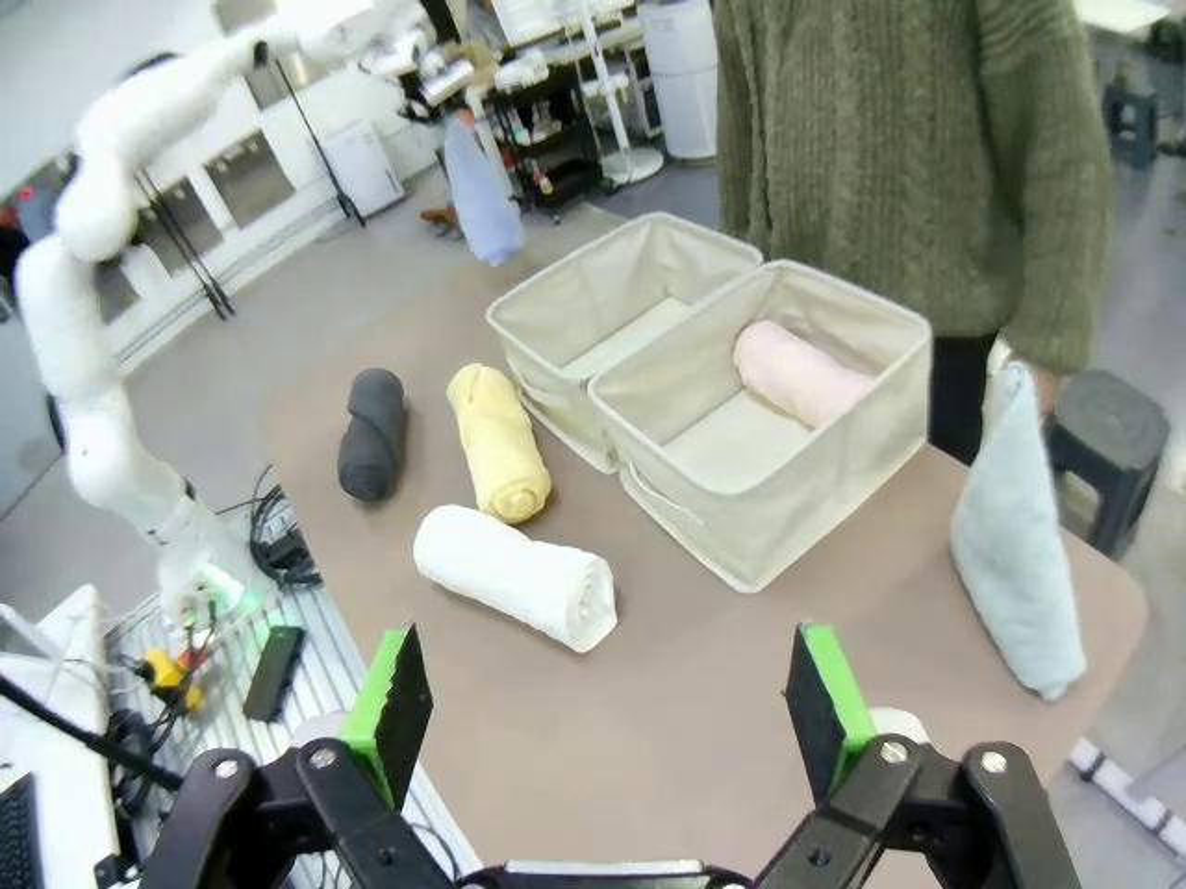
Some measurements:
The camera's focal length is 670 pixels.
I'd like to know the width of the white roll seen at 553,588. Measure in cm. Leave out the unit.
7.3

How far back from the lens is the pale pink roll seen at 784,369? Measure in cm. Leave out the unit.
69.3

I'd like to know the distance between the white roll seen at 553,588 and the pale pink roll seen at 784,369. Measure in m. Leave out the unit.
0.337

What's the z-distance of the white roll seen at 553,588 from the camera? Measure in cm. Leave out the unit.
57.6

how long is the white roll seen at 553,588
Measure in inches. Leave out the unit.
8.6

